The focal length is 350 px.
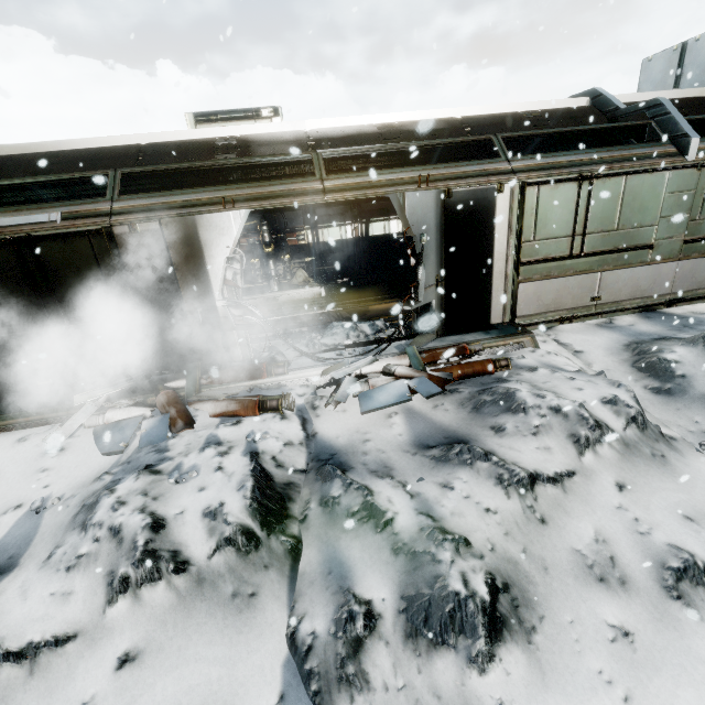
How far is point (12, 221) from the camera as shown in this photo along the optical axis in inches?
225

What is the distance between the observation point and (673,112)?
23.4 ft

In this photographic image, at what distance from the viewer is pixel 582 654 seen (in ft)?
9.36

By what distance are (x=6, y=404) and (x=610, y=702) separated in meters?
8.94

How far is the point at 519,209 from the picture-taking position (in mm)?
6648

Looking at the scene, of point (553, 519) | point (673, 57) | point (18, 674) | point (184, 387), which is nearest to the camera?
point (18, 674)

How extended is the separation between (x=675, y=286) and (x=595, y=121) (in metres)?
4.29

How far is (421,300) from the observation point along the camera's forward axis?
20.9 feet

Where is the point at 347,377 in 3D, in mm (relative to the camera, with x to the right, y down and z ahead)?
(-81, 404, 5746)

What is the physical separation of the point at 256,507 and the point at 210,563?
592 mm

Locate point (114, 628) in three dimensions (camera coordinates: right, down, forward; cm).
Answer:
(-196, 226, 289)

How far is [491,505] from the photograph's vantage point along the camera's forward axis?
3586 millimetres

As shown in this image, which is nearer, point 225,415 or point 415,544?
point 415,544

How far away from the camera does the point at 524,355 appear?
639 centimetres

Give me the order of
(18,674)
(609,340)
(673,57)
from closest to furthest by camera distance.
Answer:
(18,674), (609,340), (673,57)

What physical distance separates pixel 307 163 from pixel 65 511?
9.92 m

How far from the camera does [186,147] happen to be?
7.57m

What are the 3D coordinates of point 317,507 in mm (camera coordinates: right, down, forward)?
(-384, 1711, 3896)

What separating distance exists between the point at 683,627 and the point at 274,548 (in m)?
3.62

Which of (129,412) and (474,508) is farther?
(129,412)

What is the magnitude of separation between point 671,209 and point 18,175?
509 inches

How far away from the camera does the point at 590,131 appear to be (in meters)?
8.08

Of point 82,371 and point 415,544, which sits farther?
point 82,371
